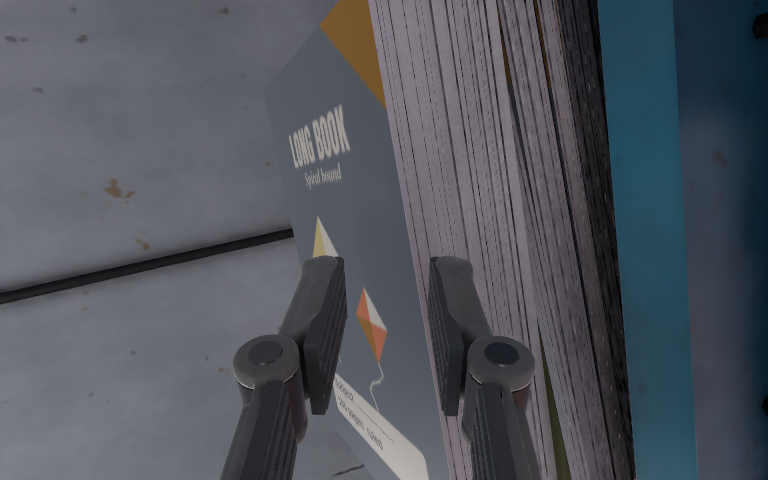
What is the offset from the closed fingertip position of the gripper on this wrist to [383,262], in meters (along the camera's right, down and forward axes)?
(-0.001, -0.011, 0.092)

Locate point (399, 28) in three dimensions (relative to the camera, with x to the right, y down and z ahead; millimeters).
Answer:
(7, -91, 188)

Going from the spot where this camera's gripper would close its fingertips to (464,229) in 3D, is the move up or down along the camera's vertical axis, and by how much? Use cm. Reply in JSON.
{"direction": "up", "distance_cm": 2.8}

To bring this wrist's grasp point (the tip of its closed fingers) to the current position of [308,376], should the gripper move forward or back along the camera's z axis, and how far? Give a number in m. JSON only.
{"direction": "back", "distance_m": 0.026}

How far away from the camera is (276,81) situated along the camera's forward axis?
12.56 inches

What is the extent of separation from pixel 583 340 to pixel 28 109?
0.522 metres

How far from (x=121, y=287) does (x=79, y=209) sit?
92 millimetres

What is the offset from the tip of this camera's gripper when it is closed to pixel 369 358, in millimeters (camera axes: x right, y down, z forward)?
(-10, 53, 144)

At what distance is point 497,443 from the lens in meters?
0.079

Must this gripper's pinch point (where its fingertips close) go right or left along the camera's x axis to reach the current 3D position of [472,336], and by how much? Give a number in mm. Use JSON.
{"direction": "right", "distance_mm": 21}

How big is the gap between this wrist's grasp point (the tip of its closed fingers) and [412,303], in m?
0.075

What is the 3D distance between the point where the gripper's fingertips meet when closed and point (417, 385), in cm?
10.5

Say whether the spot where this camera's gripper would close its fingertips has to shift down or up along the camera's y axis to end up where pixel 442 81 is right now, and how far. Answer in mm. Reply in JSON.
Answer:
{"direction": "up", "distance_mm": 95}

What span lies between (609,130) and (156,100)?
45.3 centimetres

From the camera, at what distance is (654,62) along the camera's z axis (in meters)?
0.170

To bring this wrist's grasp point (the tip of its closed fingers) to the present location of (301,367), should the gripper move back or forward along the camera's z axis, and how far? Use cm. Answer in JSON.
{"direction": "back", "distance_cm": 2.1}

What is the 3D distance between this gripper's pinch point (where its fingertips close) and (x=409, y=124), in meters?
0.094

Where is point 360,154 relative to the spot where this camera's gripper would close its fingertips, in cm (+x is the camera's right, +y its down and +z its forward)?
(-1.3, -6.6, 8.7)

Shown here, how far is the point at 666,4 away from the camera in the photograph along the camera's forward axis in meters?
0.162

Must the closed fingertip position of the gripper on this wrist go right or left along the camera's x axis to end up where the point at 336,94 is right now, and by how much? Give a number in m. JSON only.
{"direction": "left", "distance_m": 0.026}
